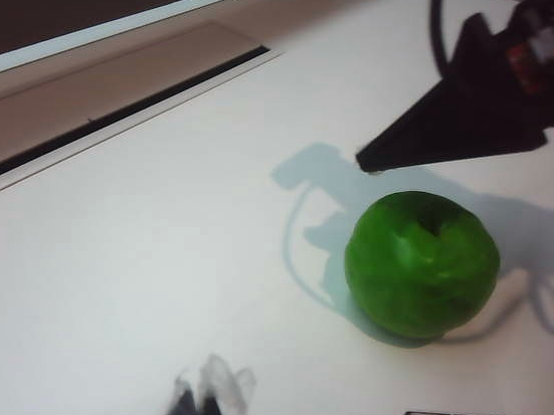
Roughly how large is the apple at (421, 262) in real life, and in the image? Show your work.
True span ~ 8.2 cm
Endpoints: (387, 332), (453, 201)
Span in the image = sqrt((453 - 387)**2 + (332 - 201)**2) = 147 px
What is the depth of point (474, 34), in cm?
19.0
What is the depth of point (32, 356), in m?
0.240
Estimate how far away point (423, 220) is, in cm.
24.3
